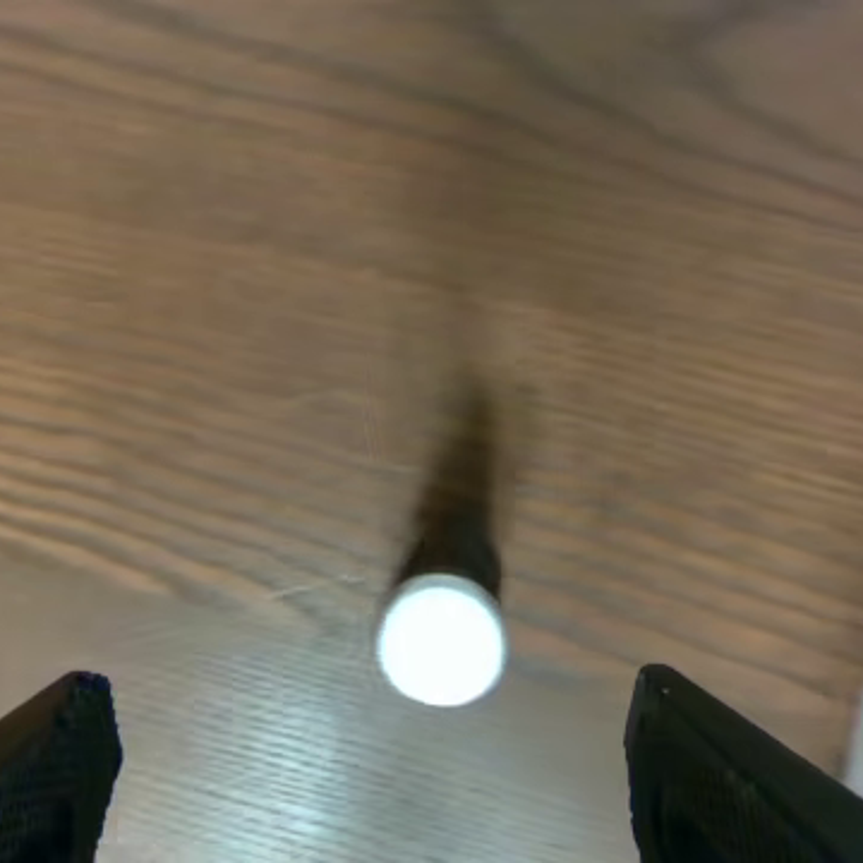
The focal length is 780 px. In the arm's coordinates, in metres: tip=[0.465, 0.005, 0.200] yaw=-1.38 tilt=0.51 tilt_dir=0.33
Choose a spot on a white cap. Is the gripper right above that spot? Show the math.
White cap: at (439, 624)
Where the gripper would land: (393, 545)
Error right in the picture ≈ 0.015 m
Error up in the picture ≈ -0.008 m
Picture right, in the arm's axes = (cos(yaw), sin(yaw)) = (cos(-1.38), sin(-1.38)) = (0.190, -0.982)
Picture up, in the arm's axes = (-sin(yaw), cos(yaw)) = (0.982, 0.190)
Move = error right × picture right + error up × picture up = 0.015 × (0.190, -0.982) + (-0.008) × (0.982, 0.190) = (-0.005, -0.016) m
Target = tip + move = (0.465, 0.005) + (-0.005, -0.016) = (0.460, -0.011) m
Distance to move = √((-0.005)² + (-0.016)²) = 0.017 m
Lined up (within 0.02 m)? 0.017 < 0.02, so yes
